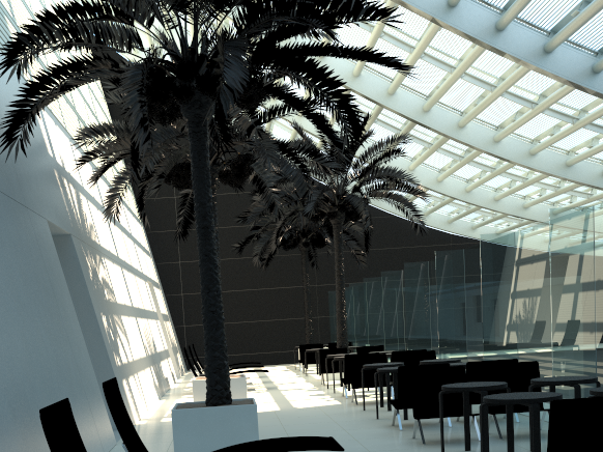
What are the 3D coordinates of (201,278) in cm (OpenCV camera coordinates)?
(-120, 62, 1100)

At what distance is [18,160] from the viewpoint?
39.5ft

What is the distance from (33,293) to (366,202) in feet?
44.4

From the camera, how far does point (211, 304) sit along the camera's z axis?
1090 cm

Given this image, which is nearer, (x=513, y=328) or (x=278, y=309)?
(x=513, y=328)

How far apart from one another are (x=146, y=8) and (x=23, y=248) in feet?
9.61

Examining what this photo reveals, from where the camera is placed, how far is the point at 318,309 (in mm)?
35724

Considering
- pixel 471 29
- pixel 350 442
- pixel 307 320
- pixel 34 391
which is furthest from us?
pixel 307 320

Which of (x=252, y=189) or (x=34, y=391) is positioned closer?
(x=34, y=391)

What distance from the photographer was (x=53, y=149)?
15880mm

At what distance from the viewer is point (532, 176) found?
27.0 meters

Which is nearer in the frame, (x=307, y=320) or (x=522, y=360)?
(x=522, y=360)

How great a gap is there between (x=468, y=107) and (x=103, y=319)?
38.9 feet

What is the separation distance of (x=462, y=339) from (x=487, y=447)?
23.2 feet

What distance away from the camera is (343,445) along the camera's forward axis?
1103 cm

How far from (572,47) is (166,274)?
68.1 feet

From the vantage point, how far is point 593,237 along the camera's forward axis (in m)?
10.8

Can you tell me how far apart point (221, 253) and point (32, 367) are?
2681cm

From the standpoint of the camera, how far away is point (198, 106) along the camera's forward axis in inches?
437

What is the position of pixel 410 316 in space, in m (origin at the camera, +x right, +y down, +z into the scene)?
(2.28, 1.87, 19.12)

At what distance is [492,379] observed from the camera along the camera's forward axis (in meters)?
11.4

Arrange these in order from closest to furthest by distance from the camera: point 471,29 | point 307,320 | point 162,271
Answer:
1. point 471,29
2. point 307,320
3. point 162,271

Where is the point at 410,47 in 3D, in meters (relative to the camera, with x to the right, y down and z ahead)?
(2.29, -3.67, 20.85)
